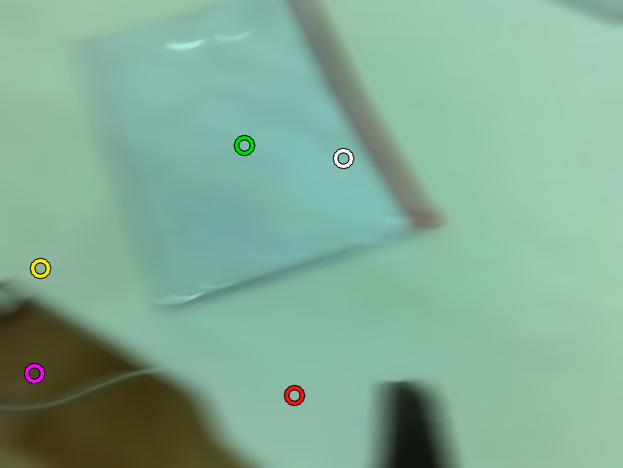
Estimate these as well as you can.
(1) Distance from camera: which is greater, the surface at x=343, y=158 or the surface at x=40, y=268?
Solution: The surface at x=343, y=158 is further away.
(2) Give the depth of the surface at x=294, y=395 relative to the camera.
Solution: Estimated at 47.7 centimetres.
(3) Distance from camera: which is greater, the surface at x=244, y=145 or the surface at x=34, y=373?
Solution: The surface at x=34, y=373 is deeper.
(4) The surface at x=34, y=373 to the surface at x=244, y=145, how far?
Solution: Best guess: 92.7 centimetres.
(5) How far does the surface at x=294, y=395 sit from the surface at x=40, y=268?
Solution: Around 22.6 centimetres, point to point.
